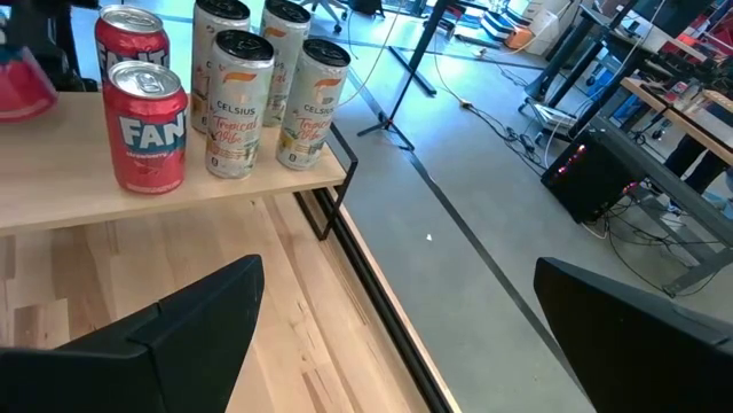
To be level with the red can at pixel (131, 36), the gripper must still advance 29.6 centimeters.
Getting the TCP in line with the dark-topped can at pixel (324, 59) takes 6.3 centimeters to the left and 6.5 centimeters up.
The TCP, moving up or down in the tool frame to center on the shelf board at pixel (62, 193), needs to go 5.5 centimeters down.
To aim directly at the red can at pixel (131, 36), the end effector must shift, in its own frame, up.
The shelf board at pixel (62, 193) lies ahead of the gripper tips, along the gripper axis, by 23.6 centimeters.
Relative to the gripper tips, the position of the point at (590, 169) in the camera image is higher.
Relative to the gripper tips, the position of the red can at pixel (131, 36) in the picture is higher.
